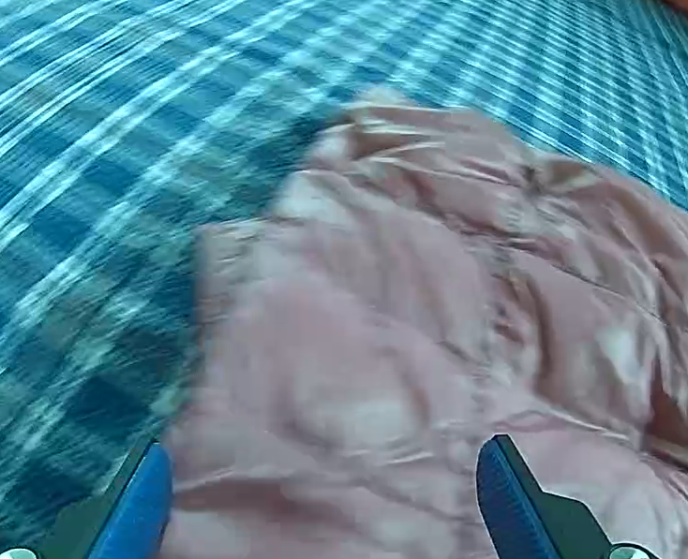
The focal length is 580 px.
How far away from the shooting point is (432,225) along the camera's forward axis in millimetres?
215

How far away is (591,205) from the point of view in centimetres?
24.5

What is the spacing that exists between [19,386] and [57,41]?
0.760 ft

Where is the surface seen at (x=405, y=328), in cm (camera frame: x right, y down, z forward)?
(1.9, 1.5, 18.2)

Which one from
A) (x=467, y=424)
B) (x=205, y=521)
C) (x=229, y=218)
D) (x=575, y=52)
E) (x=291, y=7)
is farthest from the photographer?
(x=575, y=52)

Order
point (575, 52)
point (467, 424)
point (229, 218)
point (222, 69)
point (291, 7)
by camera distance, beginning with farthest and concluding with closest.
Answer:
point (575, 52) > point (291, 7) > point (222, 69) > point (229, 218) > point (467, 424)

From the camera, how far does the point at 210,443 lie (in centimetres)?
14.0

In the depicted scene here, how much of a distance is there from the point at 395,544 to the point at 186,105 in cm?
24.0

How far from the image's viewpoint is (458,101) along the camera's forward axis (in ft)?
1.222

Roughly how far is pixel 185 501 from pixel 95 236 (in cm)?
13.0

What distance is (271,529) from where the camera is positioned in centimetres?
12.7

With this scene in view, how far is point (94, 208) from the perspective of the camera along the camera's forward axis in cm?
22.7

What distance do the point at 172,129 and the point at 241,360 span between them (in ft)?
0.519

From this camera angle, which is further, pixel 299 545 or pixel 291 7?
pixel 291 7

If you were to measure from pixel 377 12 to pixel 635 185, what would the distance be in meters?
0.277

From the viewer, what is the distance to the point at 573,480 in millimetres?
158

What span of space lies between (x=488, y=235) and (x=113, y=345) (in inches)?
5.70

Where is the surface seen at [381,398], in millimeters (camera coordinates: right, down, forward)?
(11, 34, 162)

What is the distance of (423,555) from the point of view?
5.13 inches

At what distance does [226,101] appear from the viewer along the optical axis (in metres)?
0.298

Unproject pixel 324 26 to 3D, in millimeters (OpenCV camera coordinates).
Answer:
(-13, -184, 394)

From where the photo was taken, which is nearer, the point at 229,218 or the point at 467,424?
the point at 467,424

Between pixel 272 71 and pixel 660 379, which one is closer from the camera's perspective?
pixel 660 379
